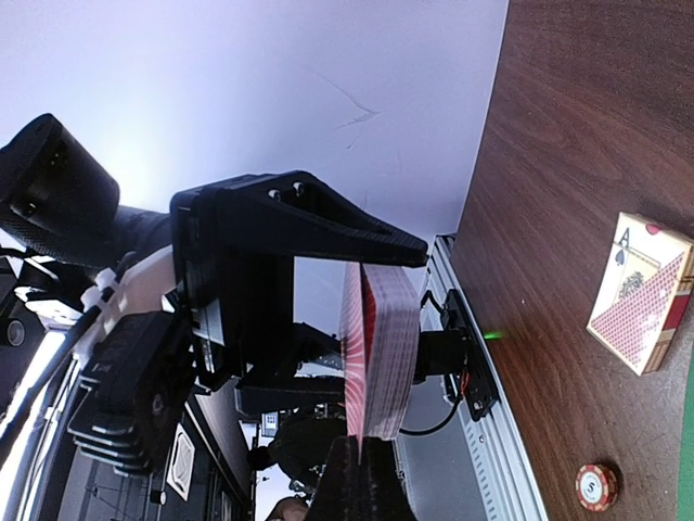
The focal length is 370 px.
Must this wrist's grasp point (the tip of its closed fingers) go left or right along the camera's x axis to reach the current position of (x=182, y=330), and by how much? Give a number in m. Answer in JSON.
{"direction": "left", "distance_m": 0.060}

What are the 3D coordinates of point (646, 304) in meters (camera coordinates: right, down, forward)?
(0.185, 0.029, 0.179)

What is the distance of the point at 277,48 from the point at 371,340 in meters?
0.45

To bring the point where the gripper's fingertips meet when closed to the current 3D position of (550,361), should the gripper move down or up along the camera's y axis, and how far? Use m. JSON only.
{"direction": "down", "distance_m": 0.045}

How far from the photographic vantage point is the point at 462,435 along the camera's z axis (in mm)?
481

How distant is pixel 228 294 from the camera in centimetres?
14.8

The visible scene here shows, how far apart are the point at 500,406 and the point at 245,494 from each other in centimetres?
499.0

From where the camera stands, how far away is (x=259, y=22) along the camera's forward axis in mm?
401

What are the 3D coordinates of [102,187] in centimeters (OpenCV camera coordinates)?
(-12.8, -3.6, 15.6)

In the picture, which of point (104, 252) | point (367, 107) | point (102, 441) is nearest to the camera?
point (102, 441)

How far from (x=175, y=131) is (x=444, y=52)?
0.40 meters

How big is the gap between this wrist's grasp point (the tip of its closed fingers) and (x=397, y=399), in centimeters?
2.9

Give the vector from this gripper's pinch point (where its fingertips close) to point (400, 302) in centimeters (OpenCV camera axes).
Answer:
(1.3, -4.1, 1.8)

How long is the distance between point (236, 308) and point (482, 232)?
0.39 meters

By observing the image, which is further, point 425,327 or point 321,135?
point 425,327

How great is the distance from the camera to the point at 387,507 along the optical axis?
0.197ft

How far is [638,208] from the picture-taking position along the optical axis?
0.21 m

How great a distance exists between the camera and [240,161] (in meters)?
0.53

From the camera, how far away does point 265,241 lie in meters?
0.13

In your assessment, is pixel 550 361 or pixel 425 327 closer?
pixel 550 361

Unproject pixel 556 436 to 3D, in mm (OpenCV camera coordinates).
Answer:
(191, 167, 280)

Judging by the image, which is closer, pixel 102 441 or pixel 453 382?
pixel 102 441

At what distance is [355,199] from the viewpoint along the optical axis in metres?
0.58

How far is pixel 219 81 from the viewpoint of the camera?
0.45 metres

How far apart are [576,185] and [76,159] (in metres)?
0.36

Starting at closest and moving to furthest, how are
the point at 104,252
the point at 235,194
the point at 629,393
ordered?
the point at 235,194
the point at 104,252
the point at 629,393

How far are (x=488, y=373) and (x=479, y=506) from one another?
7.44 inches
